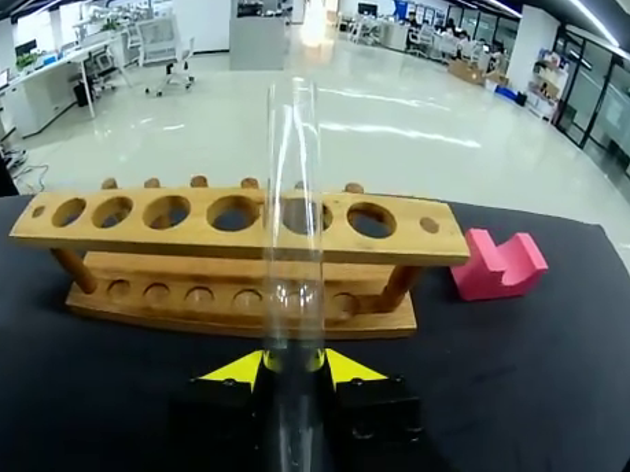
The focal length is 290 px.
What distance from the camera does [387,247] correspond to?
11.4 centimetres

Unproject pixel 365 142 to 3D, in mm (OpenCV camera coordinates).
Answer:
(394, -727, 2141)

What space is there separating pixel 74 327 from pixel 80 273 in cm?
4.2

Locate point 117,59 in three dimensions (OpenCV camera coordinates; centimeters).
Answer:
(-263.5, -245.6, 270.8)

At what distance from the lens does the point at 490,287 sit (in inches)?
7.53

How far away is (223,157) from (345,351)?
5.850 ft

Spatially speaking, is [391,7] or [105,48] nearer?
[105,48]

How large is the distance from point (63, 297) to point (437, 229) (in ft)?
0.83

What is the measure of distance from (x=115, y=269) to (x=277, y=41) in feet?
12.18

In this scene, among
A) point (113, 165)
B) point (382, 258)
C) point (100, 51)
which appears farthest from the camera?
point (100, 51)

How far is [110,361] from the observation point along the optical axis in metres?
0.13

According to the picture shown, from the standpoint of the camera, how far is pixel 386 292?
0.553 feet

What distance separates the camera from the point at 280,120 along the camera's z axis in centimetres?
11.2

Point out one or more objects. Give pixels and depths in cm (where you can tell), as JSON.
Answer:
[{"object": "black table", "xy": [6, 382]}, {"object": "pink block", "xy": [498, 266], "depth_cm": 17.9}, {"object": "test tube", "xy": [294, 243], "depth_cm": 9.9}, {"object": "wooden rack", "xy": [155, 238], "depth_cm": 10.4}]

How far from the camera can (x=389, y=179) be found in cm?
182.9

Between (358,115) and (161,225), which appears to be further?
(358,115)

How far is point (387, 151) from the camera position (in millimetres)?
2087

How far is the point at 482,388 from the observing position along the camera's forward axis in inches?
5.97
